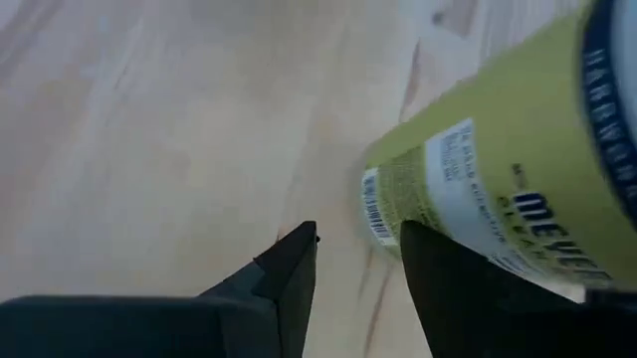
Question: Depth check: is the point at (110, 109) in front of the point at (44, 288) from the camera's point of view? Return JSON.
Answer: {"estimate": false}

Question: Depth check: is the point at (60, 167) in front of the point at (476, 289) from the camera's point of view? Return JSON.
Answer: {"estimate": false}

Question: how far is it the point at (44, 288) to the point at (110, 120)
(Unit: m) Return JSON.
Answer: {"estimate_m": 0.082}

